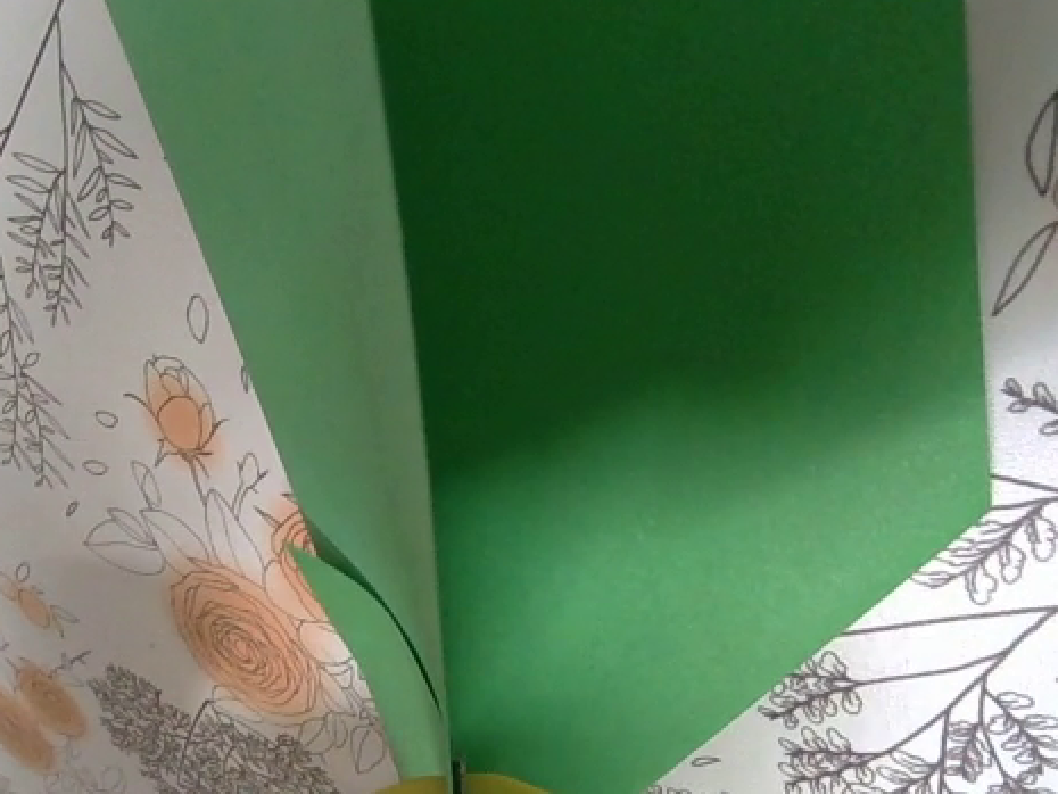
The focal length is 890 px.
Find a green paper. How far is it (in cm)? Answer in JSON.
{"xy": [683, 146], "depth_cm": 8.8}
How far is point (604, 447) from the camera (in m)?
0.110
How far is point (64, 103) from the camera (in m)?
0.133
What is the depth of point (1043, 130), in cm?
7.6
